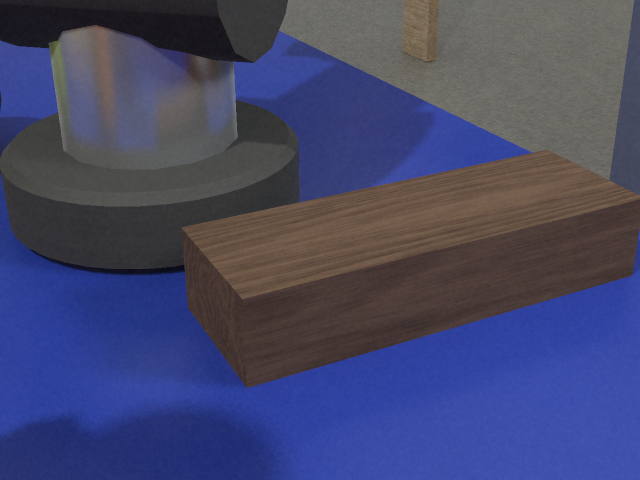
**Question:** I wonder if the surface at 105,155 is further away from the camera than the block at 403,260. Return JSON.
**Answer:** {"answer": true}

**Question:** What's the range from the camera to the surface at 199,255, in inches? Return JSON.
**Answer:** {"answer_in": 12.6}

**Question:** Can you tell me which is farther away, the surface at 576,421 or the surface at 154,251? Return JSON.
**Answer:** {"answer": "surface at 154,251"}

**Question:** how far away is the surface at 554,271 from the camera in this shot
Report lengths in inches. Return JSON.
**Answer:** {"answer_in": 13.7}

